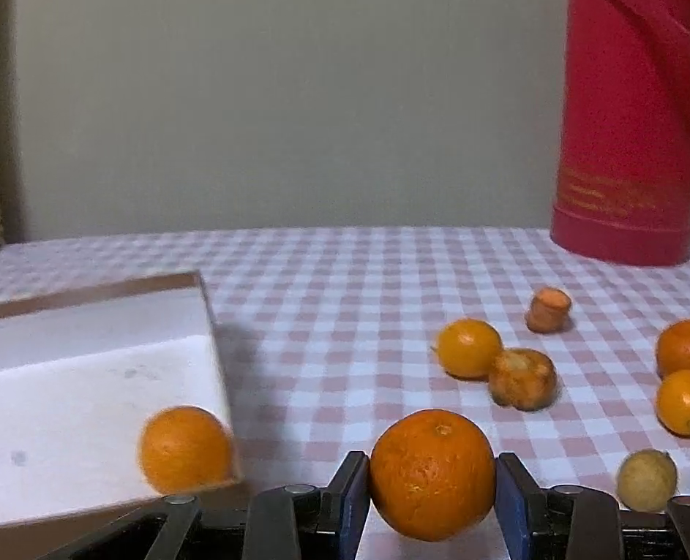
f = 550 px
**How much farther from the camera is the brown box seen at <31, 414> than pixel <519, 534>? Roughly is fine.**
7 inches

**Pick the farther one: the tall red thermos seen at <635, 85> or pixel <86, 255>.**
Pixel <86, 255>

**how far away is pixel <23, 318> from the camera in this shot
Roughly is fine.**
12 inches

